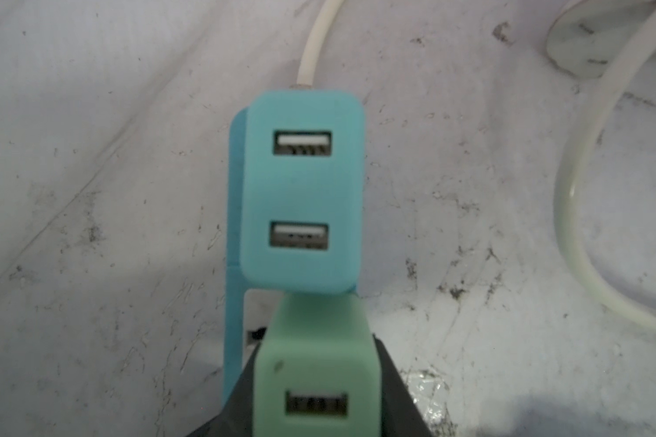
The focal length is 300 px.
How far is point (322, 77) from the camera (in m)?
0.140
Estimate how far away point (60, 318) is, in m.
0.149
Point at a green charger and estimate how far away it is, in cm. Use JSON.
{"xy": [316, 369], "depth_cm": 5.8}
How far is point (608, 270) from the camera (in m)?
0.124
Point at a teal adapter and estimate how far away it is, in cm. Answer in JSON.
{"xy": [304, 130], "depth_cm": 6.3}
